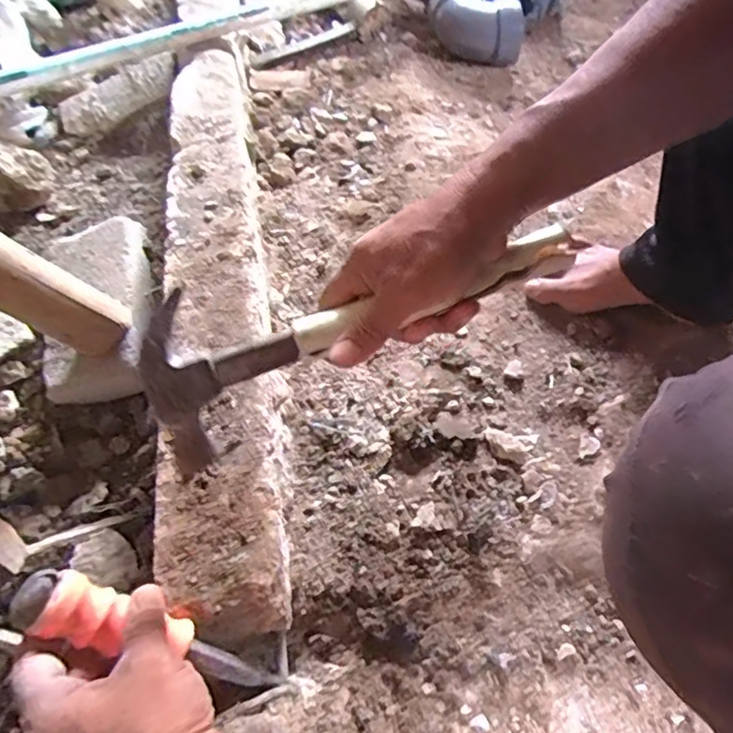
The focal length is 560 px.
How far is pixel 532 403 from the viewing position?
56.8cm

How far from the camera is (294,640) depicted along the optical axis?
463 mm

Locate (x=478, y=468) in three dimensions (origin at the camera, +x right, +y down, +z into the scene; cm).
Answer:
(10.5, 9.4, 52.8)

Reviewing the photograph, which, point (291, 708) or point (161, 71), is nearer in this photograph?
point (291, 708)

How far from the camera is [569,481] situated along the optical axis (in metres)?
0.518

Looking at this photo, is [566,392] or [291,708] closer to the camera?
[291,708]

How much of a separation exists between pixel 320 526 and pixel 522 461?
196mm

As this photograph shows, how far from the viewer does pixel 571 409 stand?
0.565 m

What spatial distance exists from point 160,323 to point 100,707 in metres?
0.189

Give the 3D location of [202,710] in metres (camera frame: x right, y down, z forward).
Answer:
(-0.080, 0.169, 0.307)

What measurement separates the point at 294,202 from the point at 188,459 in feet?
1.393

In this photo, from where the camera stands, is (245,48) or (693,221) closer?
(693,221)

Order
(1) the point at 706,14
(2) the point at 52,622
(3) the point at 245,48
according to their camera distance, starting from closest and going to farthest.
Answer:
(1) the point at 706,14 < (2) the point at 52,622 < (3) the point at 245,48

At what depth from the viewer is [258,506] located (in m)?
0.430

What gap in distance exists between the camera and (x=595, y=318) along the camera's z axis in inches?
24.02

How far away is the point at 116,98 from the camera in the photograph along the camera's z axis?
74.3cm

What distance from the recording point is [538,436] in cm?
55.2

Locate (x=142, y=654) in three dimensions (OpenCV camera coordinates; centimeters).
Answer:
(-11.5, 14.9, 32.3)

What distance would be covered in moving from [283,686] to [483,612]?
0.158m

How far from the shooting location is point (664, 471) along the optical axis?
6.97 inches

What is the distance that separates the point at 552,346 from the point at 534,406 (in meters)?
0.077

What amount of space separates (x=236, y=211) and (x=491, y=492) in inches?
14.60

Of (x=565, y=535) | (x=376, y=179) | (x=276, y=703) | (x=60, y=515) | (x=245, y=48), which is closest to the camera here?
(x=276, y=703)
